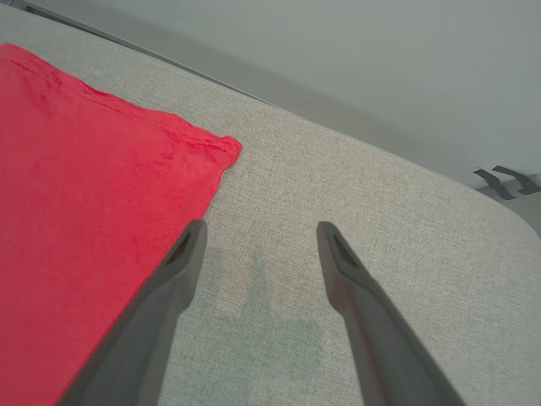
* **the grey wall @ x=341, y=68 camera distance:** 42.6 cm
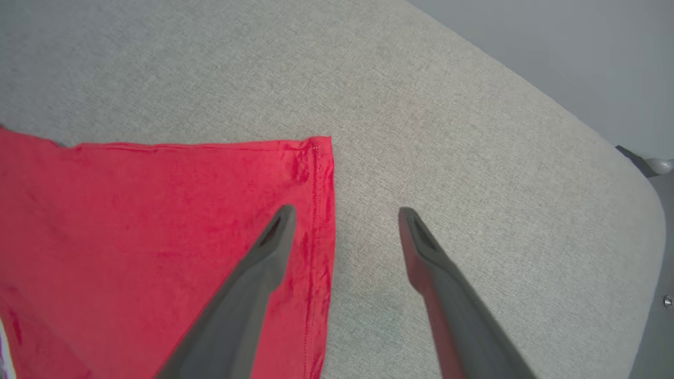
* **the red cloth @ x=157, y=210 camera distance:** 19.3 cm
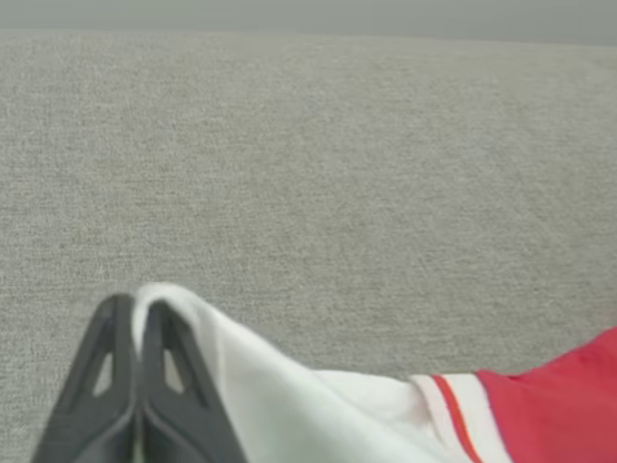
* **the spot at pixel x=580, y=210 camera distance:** 29.9 cm
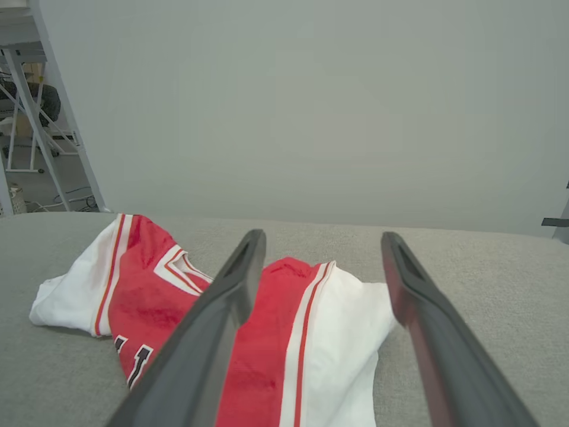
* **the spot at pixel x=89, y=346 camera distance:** 27.4 cm
